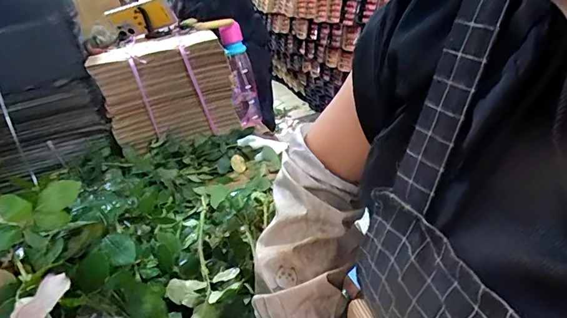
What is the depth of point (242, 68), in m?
1.08
